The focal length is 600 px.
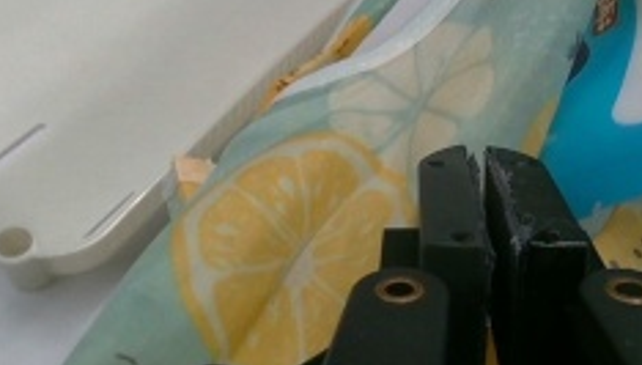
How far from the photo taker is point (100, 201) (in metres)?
0.300

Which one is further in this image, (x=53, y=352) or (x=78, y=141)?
(x=78, y=141)

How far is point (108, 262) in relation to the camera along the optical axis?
290 millimetres

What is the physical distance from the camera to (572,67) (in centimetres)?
11.8

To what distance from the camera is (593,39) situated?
0.126 metres

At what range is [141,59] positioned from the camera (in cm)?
34.2

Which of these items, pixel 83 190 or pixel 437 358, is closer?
pixel 437 358

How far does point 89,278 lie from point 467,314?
0.785 ft

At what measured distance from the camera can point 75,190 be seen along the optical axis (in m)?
0.300

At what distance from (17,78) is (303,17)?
160 mm

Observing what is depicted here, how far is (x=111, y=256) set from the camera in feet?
0.952

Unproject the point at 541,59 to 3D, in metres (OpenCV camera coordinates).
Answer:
(0.045, -0.026, 0.118)

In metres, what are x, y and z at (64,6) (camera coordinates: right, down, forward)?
(-0.136, -0.095, 0.348)

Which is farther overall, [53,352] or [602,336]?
[53,352]

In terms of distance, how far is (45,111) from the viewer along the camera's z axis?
316 mm

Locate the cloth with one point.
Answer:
(259, 231)

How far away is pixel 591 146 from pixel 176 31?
299 millimetres

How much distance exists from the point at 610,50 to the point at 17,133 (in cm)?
27.6
